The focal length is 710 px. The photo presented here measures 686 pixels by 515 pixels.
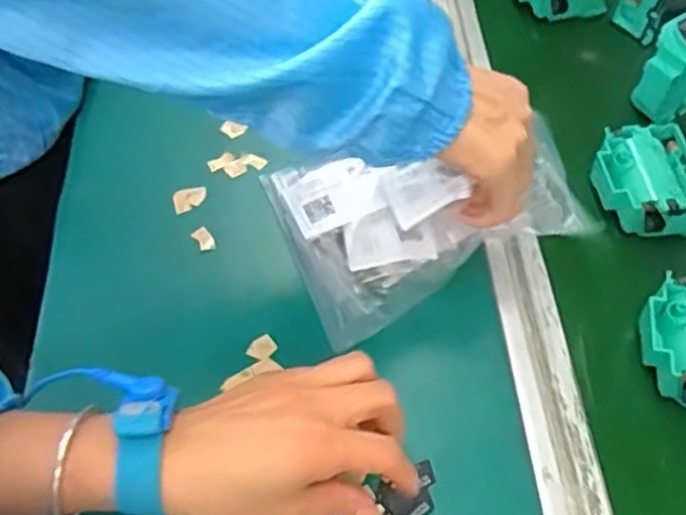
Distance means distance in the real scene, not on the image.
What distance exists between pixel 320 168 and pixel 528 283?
0.547ft

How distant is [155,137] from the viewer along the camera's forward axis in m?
0.537

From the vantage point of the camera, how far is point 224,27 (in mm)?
312

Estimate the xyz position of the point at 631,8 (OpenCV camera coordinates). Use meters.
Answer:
(0.257, -0.222, 0.636)

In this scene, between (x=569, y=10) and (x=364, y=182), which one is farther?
(x=569, y=10)

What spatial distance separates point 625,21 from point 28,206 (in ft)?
2.026

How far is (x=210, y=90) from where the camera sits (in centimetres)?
32.4

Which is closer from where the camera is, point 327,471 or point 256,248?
point 327,471

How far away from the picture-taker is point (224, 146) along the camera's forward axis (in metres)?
0.539

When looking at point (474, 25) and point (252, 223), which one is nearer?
point (252, 223)

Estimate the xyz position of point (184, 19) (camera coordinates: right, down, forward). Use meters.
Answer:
(-0.069, -0.103, 0.307)

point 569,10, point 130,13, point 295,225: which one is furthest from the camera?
point 569,10

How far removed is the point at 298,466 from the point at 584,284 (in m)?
0.254

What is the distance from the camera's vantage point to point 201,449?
32.5 centimetres

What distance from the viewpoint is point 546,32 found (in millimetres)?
640

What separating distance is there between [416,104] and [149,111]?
257mm

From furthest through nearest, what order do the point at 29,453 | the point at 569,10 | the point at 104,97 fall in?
the point at 569,10
the point at 104,97
the point at 29,453

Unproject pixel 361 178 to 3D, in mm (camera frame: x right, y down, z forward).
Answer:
(13, -55, 492)

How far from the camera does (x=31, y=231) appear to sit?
2.508 feet

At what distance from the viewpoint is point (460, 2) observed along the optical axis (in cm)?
65.8

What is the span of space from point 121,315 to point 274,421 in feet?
0.724

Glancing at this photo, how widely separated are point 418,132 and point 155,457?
8.13 inches

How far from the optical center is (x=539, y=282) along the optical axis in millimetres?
475
